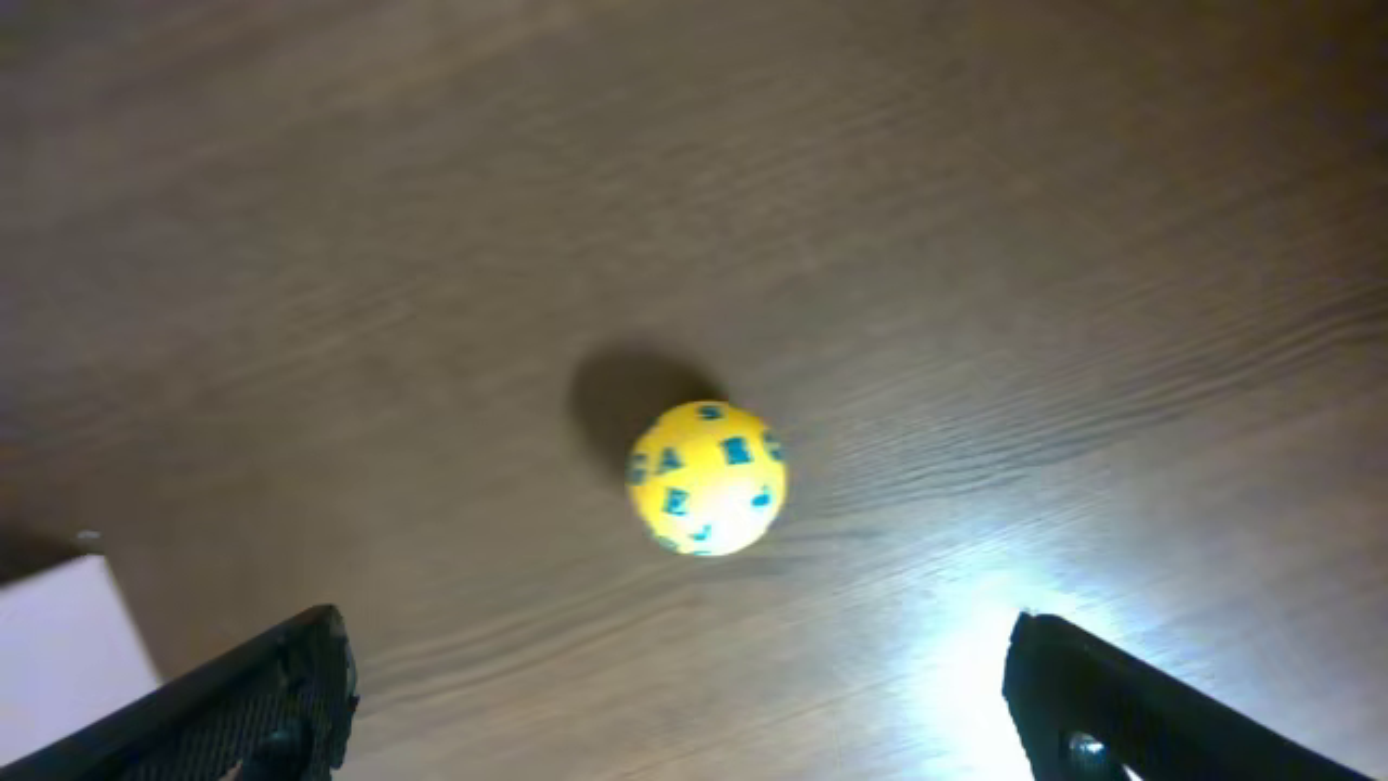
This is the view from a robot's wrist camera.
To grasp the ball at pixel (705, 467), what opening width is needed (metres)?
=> 0.065 metres
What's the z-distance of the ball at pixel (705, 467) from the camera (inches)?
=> 10.8 inches
